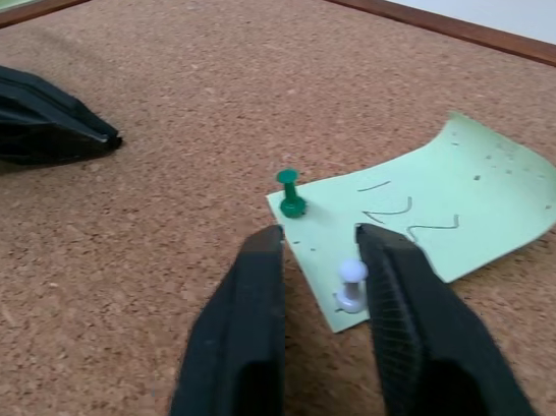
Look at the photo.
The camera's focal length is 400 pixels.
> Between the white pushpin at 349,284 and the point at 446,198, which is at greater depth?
The point at 446,198
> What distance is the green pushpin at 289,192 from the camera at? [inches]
About 4.6 inches
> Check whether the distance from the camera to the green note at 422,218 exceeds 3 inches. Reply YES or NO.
YES
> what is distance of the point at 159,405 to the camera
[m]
About 0.085 meters
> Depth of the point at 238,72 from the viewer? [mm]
About 186 millimeters
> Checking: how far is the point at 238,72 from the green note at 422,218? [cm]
About 11.2 centimeters
